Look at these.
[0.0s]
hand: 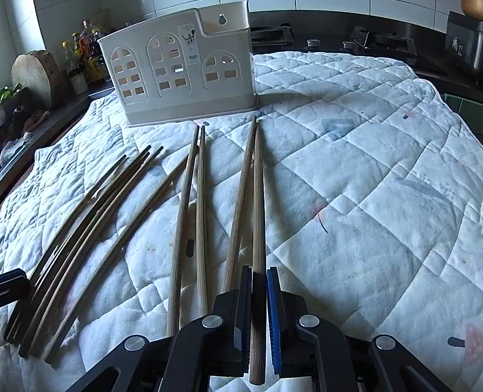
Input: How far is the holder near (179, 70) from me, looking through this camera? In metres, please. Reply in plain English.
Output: The holder near (179, 70) has a depth from the camera of 0.266 m.
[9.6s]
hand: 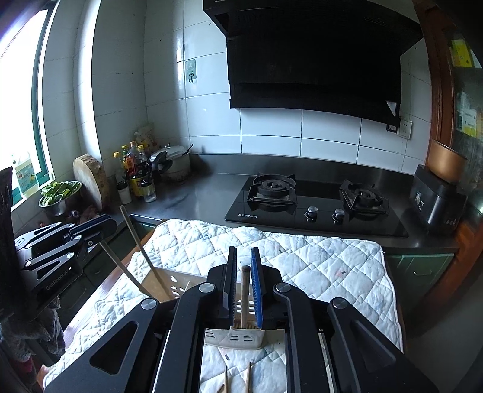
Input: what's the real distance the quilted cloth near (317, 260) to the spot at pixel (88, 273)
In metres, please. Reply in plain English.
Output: Taking depth into account, the quilted cloth near (317, 260) and the spot at pixel (88, 273) are 0.796 m apart.
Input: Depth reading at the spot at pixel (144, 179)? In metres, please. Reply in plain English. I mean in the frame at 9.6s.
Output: The camera is separated from the spot at pixel (144, 179) by 0.787 m.
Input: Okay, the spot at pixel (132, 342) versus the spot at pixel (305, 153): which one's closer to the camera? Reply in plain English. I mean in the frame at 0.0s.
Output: Weighing the spot at pixel (132, 342) against the spot at pixel (305, 153) for camera distance, the nearer is the spot at pixel (132, 342).
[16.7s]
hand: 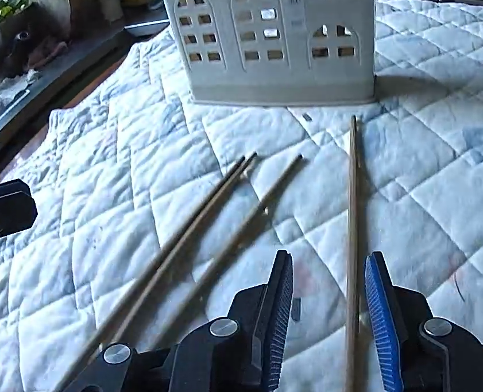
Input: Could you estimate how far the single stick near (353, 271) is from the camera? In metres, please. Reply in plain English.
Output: The depth of the single stick near (353, 271) is 0.189 m.
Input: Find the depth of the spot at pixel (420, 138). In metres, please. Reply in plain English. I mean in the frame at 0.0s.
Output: The estimated depth of the spot at pixel (420, 138) from the camera is 0.221 m.
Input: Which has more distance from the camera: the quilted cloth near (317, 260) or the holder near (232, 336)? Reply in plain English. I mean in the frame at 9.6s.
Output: Looking at the holder near (232, 336) and the quilted cloth near (317, 260), the one further back is the quilted cloth.
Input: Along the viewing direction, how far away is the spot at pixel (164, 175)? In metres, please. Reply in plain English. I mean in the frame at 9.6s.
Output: The scene depth at the spot at pixel (164, 175) is 0.962 m.
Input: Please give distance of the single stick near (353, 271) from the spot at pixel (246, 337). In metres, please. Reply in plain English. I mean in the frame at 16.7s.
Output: The single stick near (353, 271) and the spot at pixel (246, 337) are 0.123 m apart.
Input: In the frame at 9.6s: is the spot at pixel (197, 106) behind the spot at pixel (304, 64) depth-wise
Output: Yes.
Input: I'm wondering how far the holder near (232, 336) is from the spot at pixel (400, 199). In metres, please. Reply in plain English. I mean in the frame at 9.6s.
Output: The direct distance between the spot at pixel (400, 199) and the holder near (232, 336) works out to 1.012 m.
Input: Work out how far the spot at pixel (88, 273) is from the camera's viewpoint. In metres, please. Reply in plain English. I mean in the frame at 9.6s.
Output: Looking through the camera, the spot at pixel (88, 273) is about 0.500 m away.
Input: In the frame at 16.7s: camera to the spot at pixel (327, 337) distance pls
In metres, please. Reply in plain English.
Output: The distance between the camera and the spot at pixel (327, 337) comes out to 0.170 m.
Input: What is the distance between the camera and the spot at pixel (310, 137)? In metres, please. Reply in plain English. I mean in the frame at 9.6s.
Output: The distance between the lens and the spot at pixel (310, 137) is 0.877 m.
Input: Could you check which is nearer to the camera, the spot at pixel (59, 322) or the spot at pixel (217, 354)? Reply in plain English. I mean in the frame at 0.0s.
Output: Comparing how far the spot at pixel (59, 322) and the spot at pixel (217, 354) are from the camera, the nearer is the spot at pixel (217, 354).
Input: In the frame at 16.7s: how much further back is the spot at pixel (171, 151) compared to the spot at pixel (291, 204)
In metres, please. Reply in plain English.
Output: The camera's distance to the spot at pixel (171, 151) is greater than its distance to the spot at pixel (291, 204) by 0.076 m.
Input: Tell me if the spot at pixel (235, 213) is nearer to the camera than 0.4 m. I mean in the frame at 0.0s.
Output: Yes.
